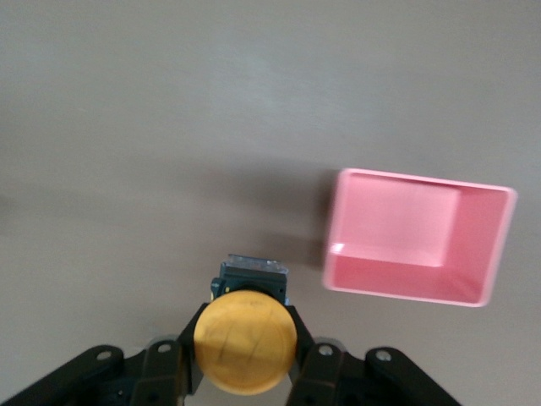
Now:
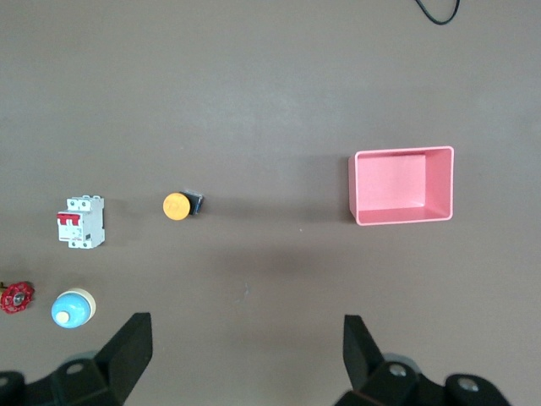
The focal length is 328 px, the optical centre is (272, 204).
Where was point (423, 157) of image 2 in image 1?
[456, 193]
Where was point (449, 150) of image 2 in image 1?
[503, 195]
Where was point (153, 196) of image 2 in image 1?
[31, 174]
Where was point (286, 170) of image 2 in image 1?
[236, 173]
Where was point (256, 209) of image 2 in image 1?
[182, 223]
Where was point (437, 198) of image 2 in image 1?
[465, 264]
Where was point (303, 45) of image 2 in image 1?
out of view
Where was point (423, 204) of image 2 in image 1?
[439, 264]
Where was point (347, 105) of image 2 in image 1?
[351, 88]
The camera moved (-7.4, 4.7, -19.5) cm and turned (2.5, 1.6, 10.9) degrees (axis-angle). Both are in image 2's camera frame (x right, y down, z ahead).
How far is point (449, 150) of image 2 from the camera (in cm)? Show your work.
Same point in image 1: (503, 195)
Lens distortion: small
Corrected for the turn = (503, 195) rotated by (-2.5, -1.6, -10.9) degrees = (485, 168)
Shift in x = 485 - 449 = 36 px
Pixels from centre = 485 - 272 = 213 px
Depth = (focal length × move right - pixels from centre × move ahead) / shift = (328 × (-7.4) - 213 × (-19.5)) / 36 = (-2427.2 - (-4153.5)) / 36 = 1726.3 / 36 = 48.0 cm
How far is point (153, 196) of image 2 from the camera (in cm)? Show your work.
Same point in image 1: (31, 174)
Lens distortion: small
Corrected for the turn = (31, 174) rotated by (-2.5, -1.6, -10.9) degrees = (17, 236)
Shift in x = 17 - 153 = -136 px
Pixels from centre = 17 - 272 = -255 px
Depth = (focal length × move right - pixels from centre × move ahead) / shift = (328 × (-7.4) - (-255) × (-19.5)) / (-136) = (-2427.2 - 4972.5) / (-136) = -7399.7 / (-136) = 54.4 cm
